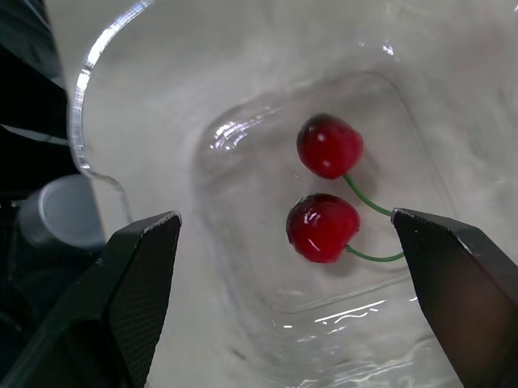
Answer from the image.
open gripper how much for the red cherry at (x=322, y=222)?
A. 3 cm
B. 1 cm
A
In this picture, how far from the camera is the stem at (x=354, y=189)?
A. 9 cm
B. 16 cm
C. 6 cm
B
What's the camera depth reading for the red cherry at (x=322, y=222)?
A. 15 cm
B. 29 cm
A
